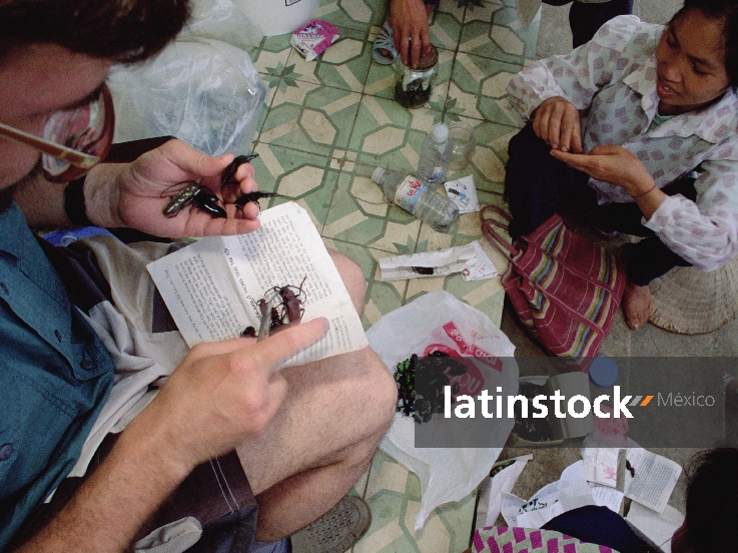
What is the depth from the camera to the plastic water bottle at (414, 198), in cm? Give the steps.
Edges: (373, 171), (453, 220)
Actual size parallel to the image plane ~ 29.7 cm
Apparent size = sqrt((453 - 373)**2 + (220 - 171)**2) = 94 px
Focal length ~ 560 px
Depth = focal length * actual size / apparent size = 560 * 29.7 / 94 = 176.9 cm
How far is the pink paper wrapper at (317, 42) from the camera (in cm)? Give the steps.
Edges: (298, 51), (330, 22)
Actual size parallel to the image plane ~ 15.7 cm
Apparent size = sqrt((330 - 298)**2 + (51 - 22)**2) = 43 px
Depth = focal length * actual size / apparent size = 560 * 15.7 / 43 = 204.5 cm
